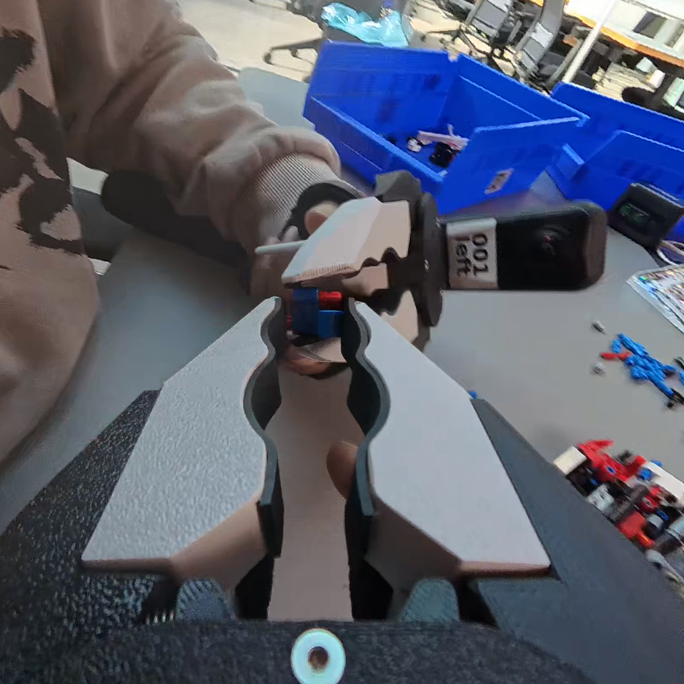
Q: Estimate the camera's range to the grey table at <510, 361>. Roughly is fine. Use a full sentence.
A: Relative to the camera, the grey table at <510, 361> sits at a depth of 0.36 m.
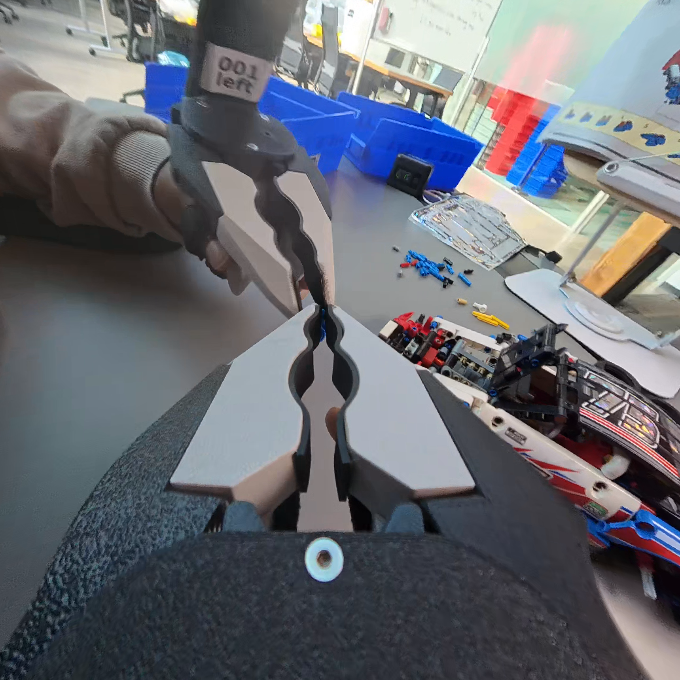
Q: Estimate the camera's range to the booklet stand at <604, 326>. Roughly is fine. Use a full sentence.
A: Relative to the camera, the booklet stand at <604, 326> sits at a depth of 0.44 m.
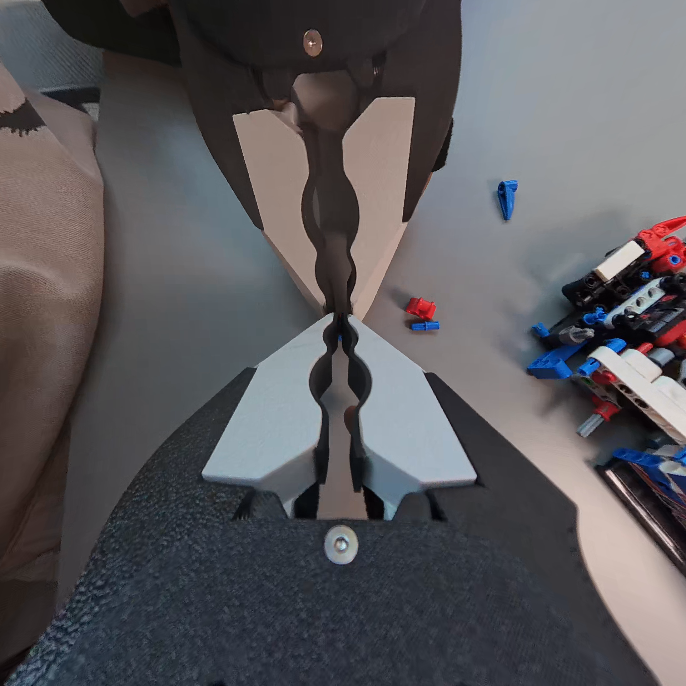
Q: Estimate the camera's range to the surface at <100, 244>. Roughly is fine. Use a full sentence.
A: Relative to the camera, the surface at <100, 244> sits at a depth of 0.17 m.
